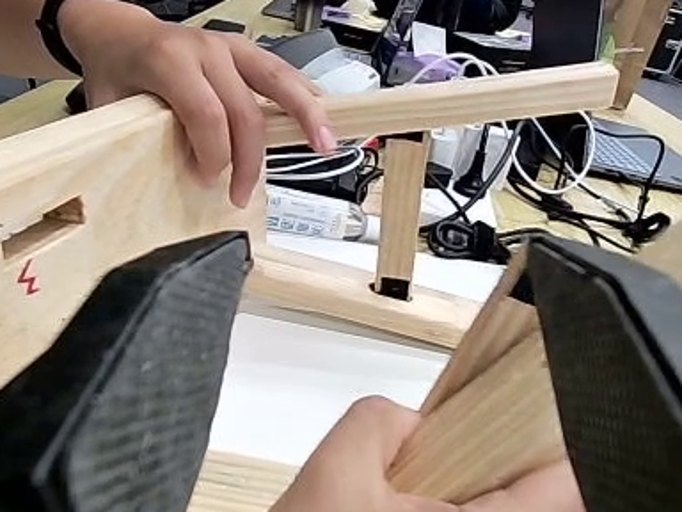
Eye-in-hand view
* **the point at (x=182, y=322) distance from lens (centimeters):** 7.5
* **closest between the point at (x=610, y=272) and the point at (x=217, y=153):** point at (x=610, y=272)
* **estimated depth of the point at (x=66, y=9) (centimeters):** 30.5
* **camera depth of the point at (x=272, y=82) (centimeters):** 27.7
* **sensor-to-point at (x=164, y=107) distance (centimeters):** 25.2
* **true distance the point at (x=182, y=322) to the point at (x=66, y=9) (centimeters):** 29.9
